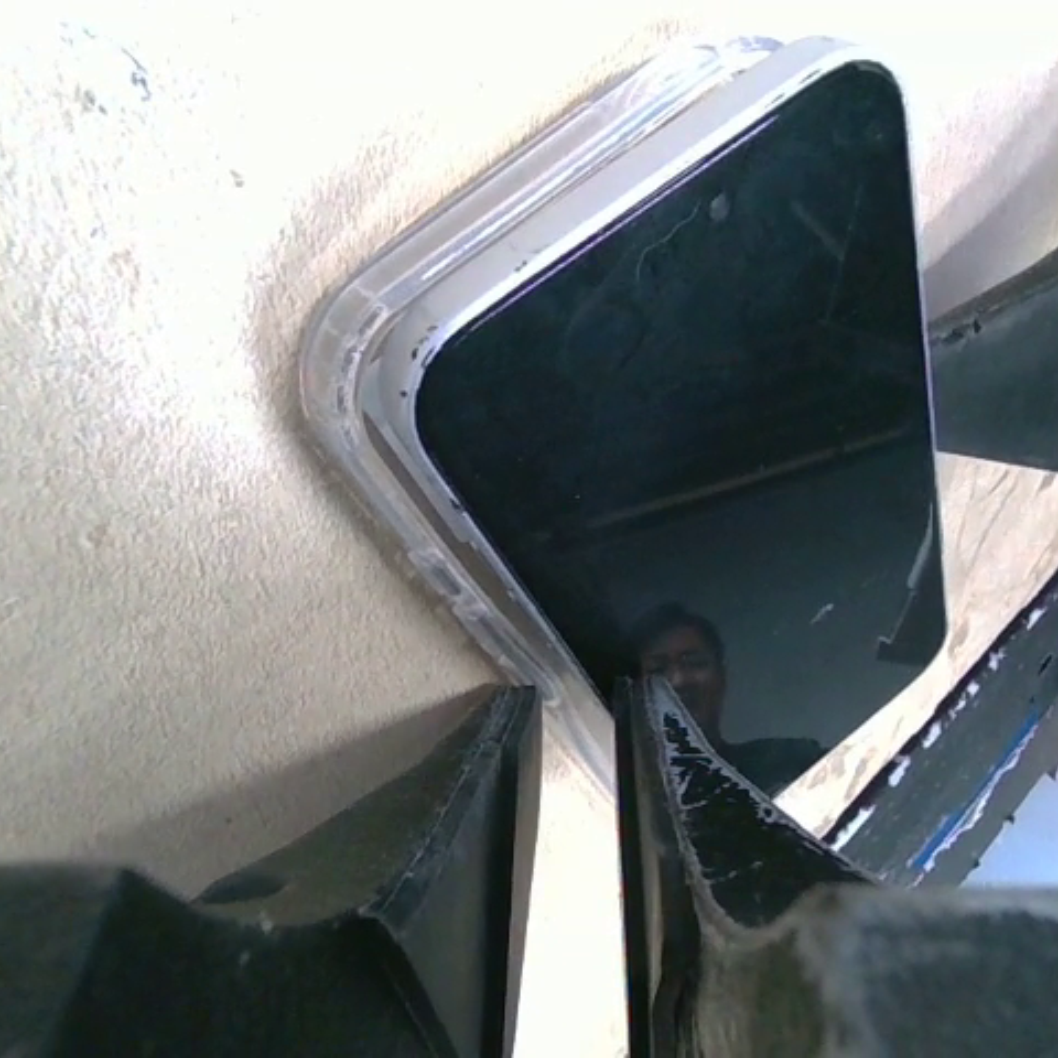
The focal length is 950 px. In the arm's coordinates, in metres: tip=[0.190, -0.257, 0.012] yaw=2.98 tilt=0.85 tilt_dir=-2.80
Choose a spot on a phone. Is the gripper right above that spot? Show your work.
Phone: at (624, 406)
Going straight down, the gripper lands at: (579, 698)
Offset right in the image ~ -0.004 m
Offset up in the image ~ 0.052 m
Image right, in the arm's axes = (cos(yaw), sin(yaw)) = (cos(2.98), sin(2.98)) = (-0.987, 0.161)
Image up, in the arm's axes = (-sin(yaw), cos(yaw)) = (-0.161, -0.987)
Move = offset right * image right + offset up * image up = -0.004 * (-0.987, 0.161) + 0.052 * (-0.161, -0.987) = (-0.004, -0.052) m
Goal = tip + move = (0.190, -0.257) + (-0.004, -0.052) = (0.186, -0.309) m
Length of the move = sqrt((-0.004)**2 + (-0.052)**2) = 0.052 m
Lined up (within 0.02 m)? 0.052 >= 0.02, so no
